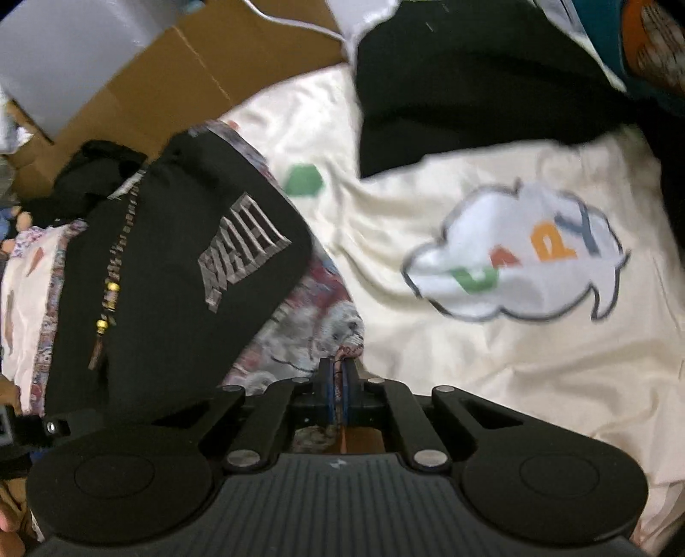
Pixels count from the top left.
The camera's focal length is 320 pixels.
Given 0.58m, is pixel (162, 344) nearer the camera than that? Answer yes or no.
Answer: yes
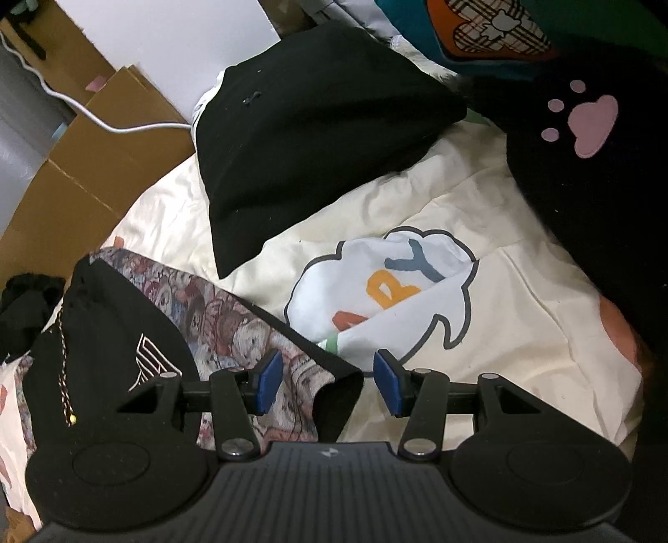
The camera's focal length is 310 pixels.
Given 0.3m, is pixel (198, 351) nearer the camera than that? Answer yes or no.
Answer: yes
